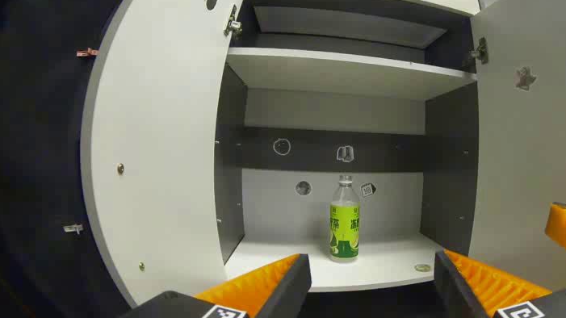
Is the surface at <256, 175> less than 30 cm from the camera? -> No
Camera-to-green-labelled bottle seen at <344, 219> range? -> 49.9 cm
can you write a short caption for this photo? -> a gripper with orange pads reaches toward a bottle with a green label in an open white and dark grey cabinet.
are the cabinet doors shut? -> no, the cabinet is open.
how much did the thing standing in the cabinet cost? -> i can't tell what it cost from the photo.
